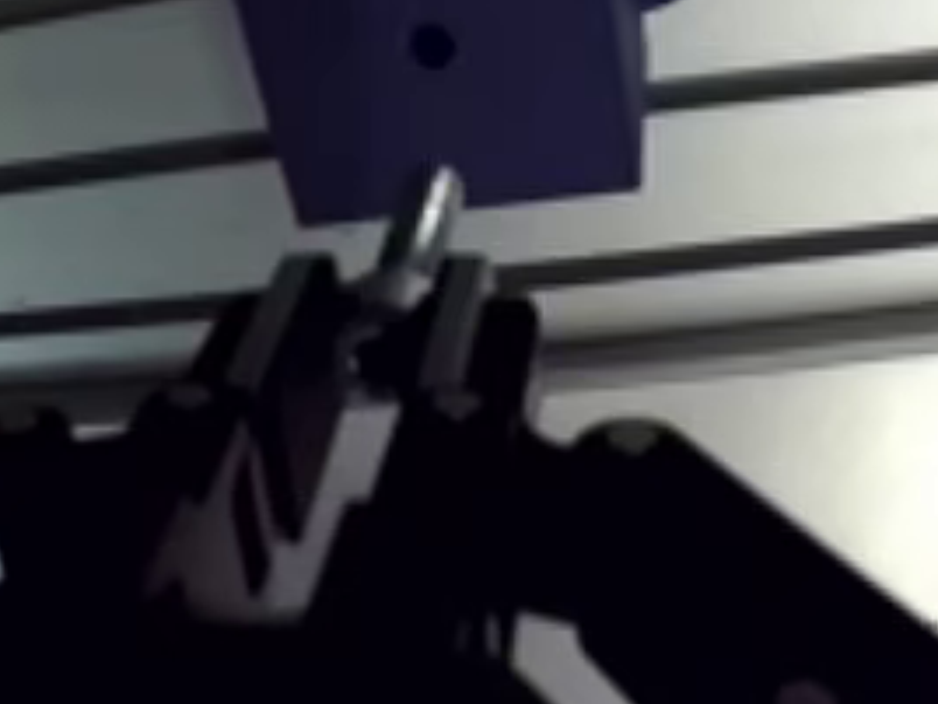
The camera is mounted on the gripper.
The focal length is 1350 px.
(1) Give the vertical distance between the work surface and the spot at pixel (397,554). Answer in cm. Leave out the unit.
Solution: 23
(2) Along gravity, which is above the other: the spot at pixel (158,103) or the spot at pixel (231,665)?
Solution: spot at pixel (231,665)
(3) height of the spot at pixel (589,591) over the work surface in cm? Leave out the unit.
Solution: 22
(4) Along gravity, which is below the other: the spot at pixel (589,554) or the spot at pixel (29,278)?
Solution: spot at pixel (29,278)
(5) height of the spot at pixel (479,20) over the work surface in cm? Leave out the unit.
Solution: 7
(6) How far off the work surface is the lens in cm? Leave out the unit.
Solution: 31
